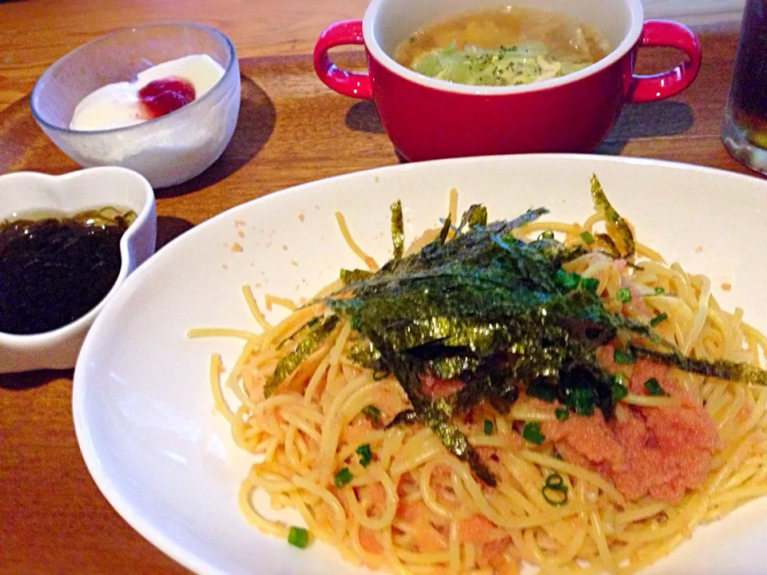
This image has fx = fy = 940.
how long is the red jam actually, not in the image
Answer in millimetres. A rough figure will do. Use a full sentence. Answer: At its longest, the red jam measures roughly 23 mm.
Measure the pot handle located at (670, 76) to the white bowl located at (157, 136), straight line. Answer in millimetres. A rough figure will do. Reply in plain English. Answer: Straight-line distance, the pot handle located at (670, 76) to the white bowl located at (157, 136): 204 mm.
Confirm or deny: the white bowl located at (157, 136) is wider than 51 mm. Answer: Yes
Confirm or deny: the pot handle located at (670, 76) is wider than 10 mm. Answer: Yes
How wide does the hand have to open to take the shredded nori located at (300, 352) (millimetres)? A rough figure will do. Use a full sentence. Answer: A gripper closing on the shredded nori located at (300, 352) needs an opening of about 5 mm.
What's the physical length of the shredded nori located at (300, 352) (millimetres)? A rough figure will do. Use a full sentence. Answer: Measured end to end, the shredded nori located at (300, 352) is approximately 36 mm.
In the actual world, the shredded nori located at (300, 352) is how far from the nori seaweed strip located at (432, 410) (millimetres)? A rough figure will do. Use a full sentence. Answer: From the shredded nori located at (300, 352) to the nori seaweed strip located at (432, 410) it is 51 mm.
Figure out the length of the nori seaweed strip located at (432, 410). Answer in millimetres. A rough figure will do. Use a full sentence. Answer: The object referred to as the nori seaweed strip located at (432, 410) is roughly 60 mm long.
